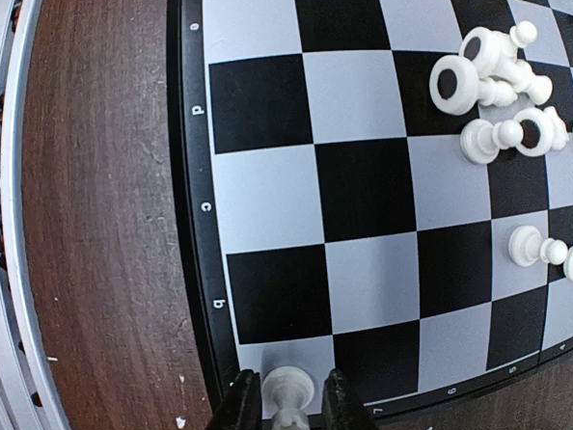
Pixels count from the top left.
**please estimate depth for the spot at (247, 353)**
The z-distance from the camera to the spot at (247, 353) is 0.104 meters.

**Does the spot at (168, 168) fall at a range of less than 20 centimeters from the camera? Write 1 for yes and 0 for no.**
1

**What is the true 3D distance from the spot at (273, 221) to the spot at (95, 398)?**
The straight-line distance between the spot at (273, 221) and the spot at (95, 398) is 0.124 meters.

